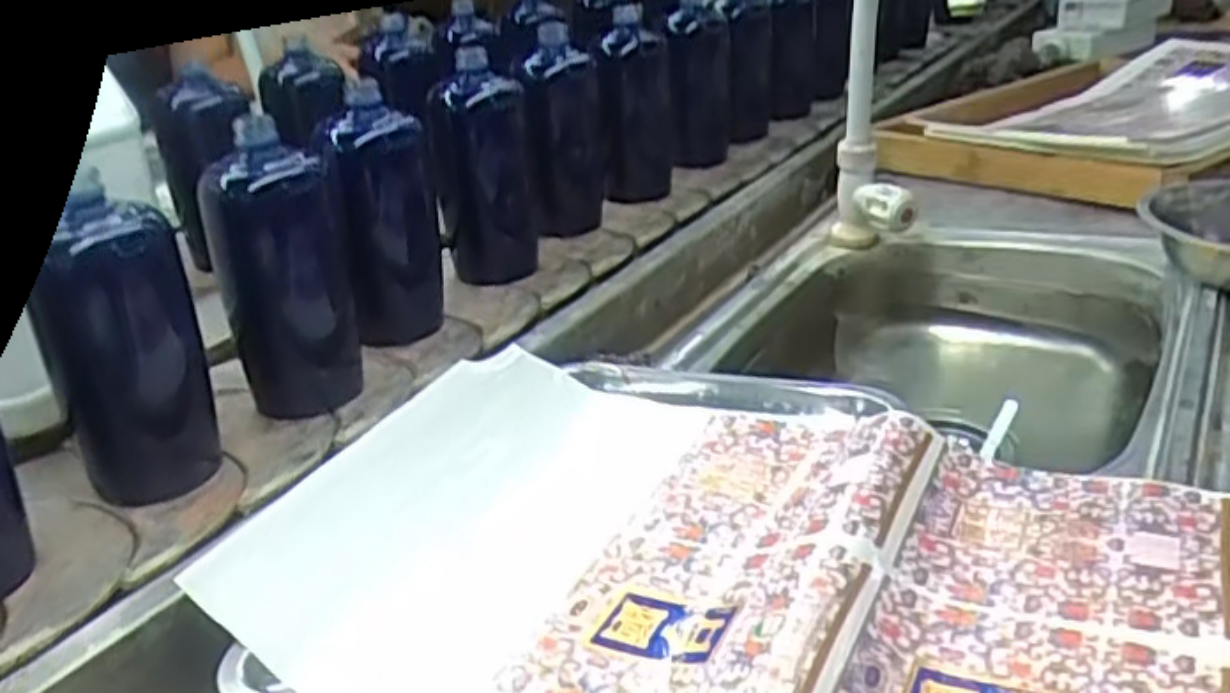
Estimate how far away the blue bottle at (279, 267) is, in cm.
69.7
